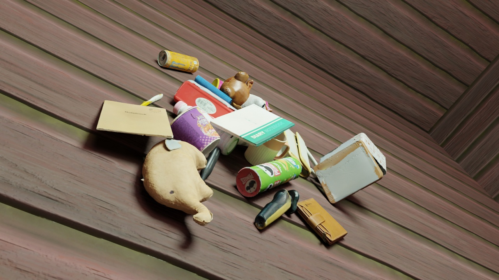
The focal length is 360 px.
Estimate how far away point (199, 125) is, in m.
0.938
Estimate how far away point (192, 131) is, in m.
0.816
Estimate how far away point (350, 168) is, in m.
1.005
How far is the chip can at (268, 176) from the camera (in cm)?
94.1
